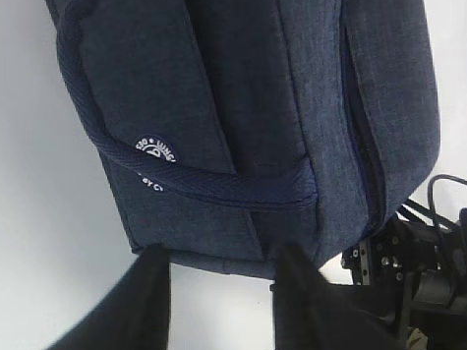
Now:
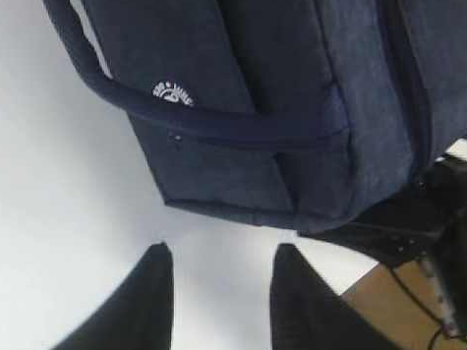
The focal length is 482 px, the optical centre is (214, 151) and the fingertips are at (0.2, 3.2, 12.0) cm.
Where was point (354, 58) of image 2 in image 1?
[323, 133]
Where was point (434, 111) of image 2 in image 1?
[387, 180]
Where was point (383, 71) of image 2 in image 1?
[346, 144]
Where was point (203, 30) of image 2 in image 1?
[190, 96]
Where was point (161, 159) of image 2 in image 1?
[136, 208]
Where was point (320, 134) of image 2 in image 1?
[292, 198]
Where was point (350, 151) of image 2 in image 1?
[317, 213]
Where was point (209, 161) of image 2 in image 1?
[187, 213]
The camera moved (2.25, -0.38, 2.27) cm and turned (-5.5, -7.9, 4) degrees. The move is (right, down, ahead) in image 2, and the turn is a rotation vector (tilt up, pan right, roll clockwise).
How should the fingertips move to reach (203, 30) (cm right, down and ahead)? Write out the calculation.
Same point in image 1: (190, 96)
Lens distortion: small
With the camera's turn undone = (190, 96) rotated by (5.5, 7.9, -4) degrees = (251, 48)
Disparity in x = 251 − 203 = 48 px
Pixels from centre = 251 − 214 = 37 px
Depth = (focal length × move right − pixels from centre × move ahead) / disparity = (482 × 2.25 − 37 × 2.27) / 48 = (1084.5 − 83.99) / 48 = 1000.51 / 48 = 20.8 cm
Right of the camera = (x − centre x) × depth / focal length = (203 − 214) × 20.8 / 482 = -0.5 cm
Down from the camera = (y − centre y) × depth / focal length = (30 − 151) × 20.8 / 482 = -5.2 cm
From the fingertips = (right, down, depth) − fingertips = (-0.5, -5.2, 20.8) − (0.2, 3.2, 12.0) = (-0.7, -8.4, 8.8) cm
If I closed now, would that point be between the fingertips? no
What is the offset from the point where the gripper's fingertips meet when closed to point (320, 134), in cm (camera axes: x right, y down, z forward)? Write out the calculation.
Same point in image 1: (292, 198)
Lens distortion: small
With the camera's turn undone = (292, 198) rotated by (5.5, 7.9, -4) degrees = (363, 144)
Disparity in x = 363 − 320 = 43 px
Pixels from centre = 363 − 214 = 149 px
Depth = (focal length × move right − pixels from centre × move ahead) / disparity = (482 × 2.25 − 149 × 2.27) / 43 = (1084.5 − 338.23) / 43 = 746.27 / 43 = 17.4 cm
Right of the camera = (x − centre x) × depth / focal length = (320 − 214) × 17.4 / 482 = 3.8 cm
Down from the camera = (y − centre y) × depth / focal length = (134 − 151) × 17.4 / 482 = -0.6 cm
From the fingertips = (right, down, depth) − fingertips = (3.8, -0.6, 17.4) − (0.2, 3.2, 12.0) = (3.6, -3.8, 5.4) cm
If I closed now, would that point be between the fingertips? no
